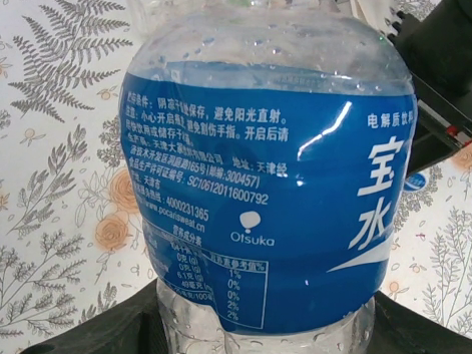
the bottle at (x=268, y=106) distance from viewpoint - 0.059 m
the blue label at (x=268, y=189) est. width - 0.052 m
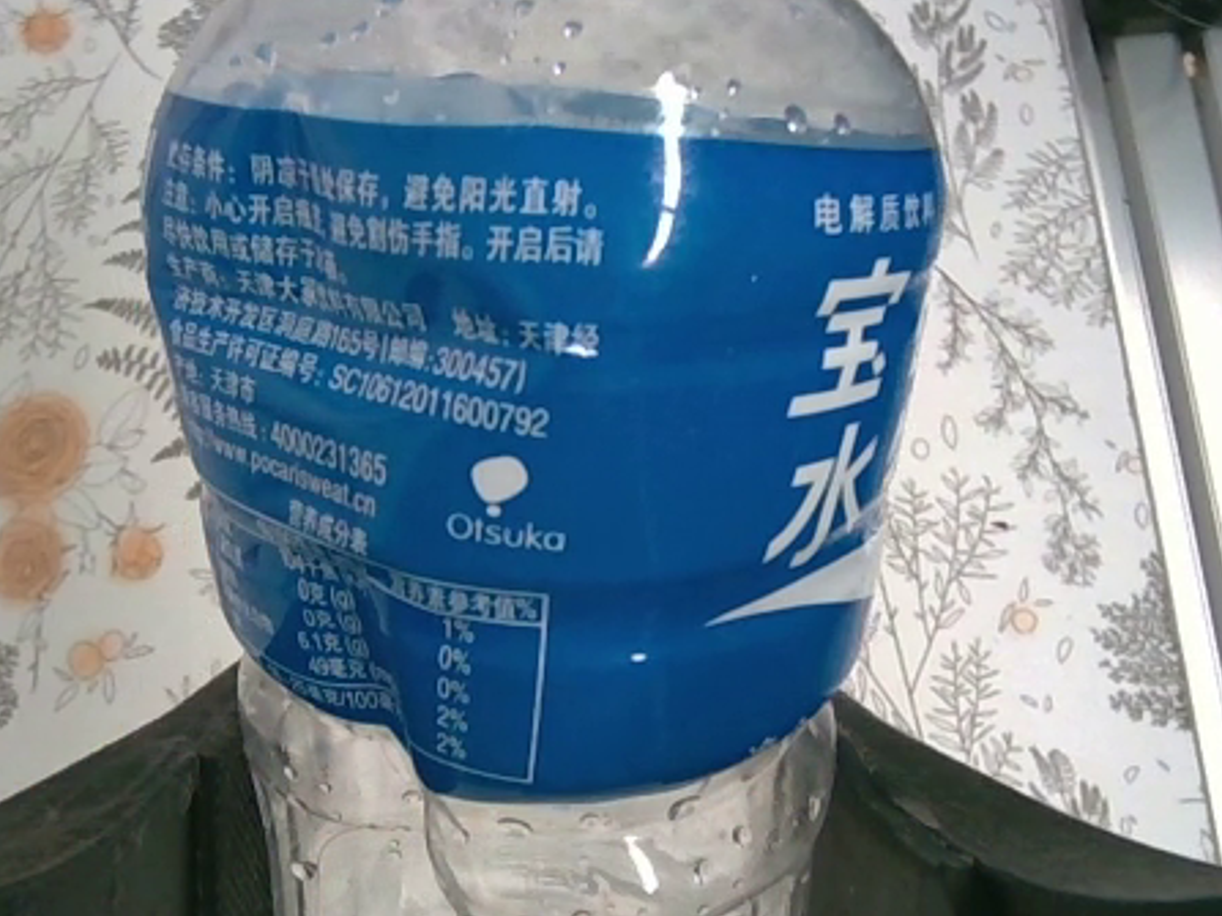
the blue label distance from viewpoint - 0.063 m
